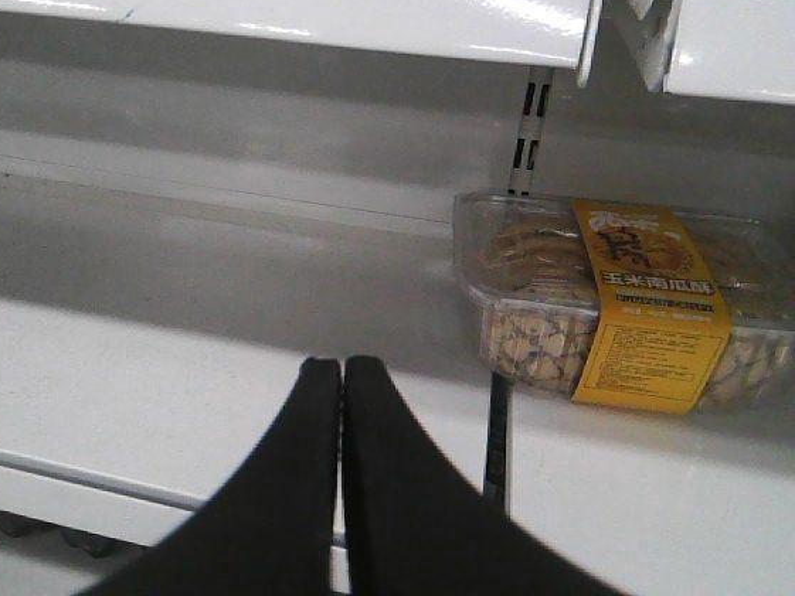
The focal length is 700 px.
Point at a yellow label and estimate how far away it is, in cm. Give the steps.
Location: (663, 327)
Endpoints: (600, 306), (725, 305)
Size in the image = √((725 - 600)² + (306 - 305)²) = 125 px
True size ≈ 7.6 cm
Depth = focal length × true size / size in the image = 700 × 7.6 / 125 = 42.6 cm
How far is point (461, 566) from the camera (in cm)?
6.2
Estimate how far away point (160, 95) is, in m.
0.665
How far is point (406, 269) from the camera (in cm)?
60.3
